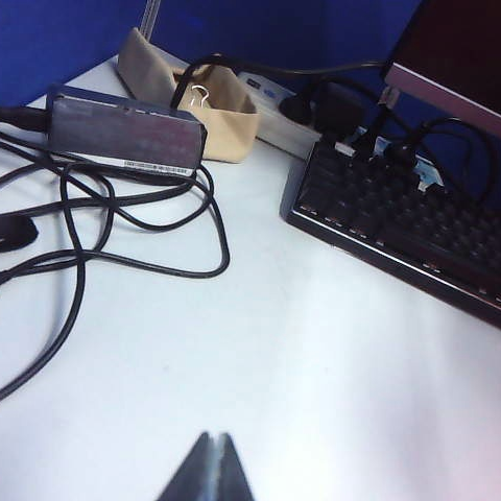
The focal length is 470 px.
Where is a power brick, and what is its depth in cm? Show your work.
Location: (122, 135)
Edges: (49, 118), (202, 148)
Apparent size = sqrt((202 - 49)^2 + (148 - 118)^2) = 156 px
Actual size: about 10.9 cm
Depth = focal length * actual size / apparent size = 470 * 10.9 / 156 = 32.8 cm
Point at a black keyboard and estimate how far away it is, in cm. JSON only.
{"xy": [440, 235], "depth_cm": 43.6}
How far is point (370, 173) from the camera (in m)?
0.469
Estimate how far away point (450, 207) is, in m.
0.480
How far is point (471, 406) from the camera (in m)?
0.329
